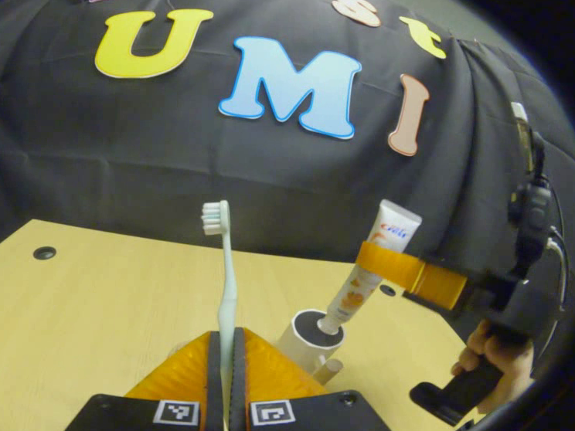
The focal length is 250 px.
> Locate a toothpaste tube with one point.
<352, 296>
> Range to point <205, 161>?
~26.8 in
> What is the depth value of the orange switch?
not in the image
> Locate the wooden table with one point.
<41, 309>
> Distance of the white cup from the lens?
~10.3 in
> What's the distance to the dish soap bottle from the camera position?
no dish soap bottle in view
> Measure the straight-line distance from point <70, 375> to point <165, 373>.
~11.5 in
